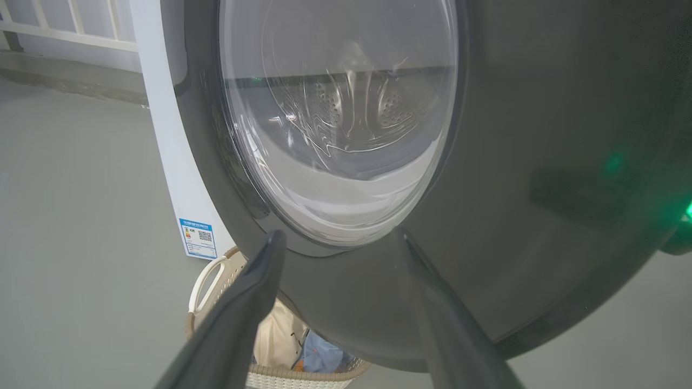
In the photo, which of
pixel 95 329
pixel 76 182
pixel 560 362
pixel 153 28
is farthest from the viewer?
pixel 76 182

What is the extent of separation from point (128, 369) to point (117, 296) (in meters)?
0.152

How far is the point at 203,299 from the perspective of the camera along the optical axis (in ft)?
1.509

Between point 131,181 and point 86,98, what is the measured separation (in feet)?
2.517

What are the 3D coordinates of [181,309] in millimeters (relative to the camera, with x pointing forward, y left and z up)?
(503, 313, -231)

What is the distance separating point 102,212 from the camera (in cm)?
65.2

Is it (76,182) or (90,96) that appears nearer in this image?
(76,182)

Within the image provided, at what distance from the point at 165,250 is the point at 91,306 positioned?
0.532 feet

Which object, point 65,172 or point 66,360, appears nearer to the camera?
point 66,360

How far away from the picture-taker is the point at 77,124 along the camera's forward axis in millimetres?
962

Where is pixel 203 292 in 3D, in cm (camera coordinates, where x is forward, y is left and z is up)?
(46.0, 24.6, -18.0)

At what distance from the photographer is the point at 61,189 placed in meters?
0.683

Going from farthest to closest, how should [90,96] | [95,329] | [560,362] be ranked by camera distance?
[90,96]
[560,362]
[95,329]

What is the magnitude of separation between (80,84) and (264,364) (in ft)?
4.697

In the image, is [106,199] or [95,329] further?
[106,199]

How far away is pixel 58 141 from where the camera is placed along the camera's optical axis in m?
0.846

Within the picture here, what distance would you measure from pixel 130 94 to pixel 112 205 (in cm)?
73.1

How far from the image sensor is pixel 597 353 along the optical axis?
1.924 ft

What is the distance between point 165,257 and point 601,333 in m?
1.056

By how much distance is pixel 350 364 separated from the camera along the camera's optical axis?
1.374ft

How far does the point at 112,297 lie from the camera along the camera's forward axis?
0.493 meters

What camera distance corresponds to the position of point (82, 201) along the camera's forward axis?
66.6 cm

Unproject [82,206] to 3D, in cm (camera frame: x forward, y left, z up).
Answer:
(65.5, 66.6, -4.4)
